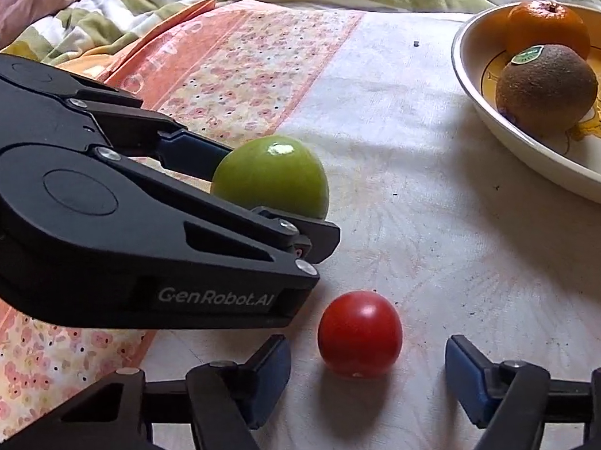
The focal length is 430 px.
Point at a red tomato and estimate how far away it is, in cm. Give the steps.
Position in the image: (360, 333)
Edges: (360, 290), (360, 377)
Size in pixels = 377 - 290 = 87 px
Real size: about 2.9 cm
Depth = focal length * real size / size in pixels = 430 * 2.9 / 87 = 14.3 cm
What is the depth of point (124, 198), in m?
0.082
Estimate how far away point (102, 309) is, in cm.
7.0
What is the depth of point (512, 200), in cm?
20.5
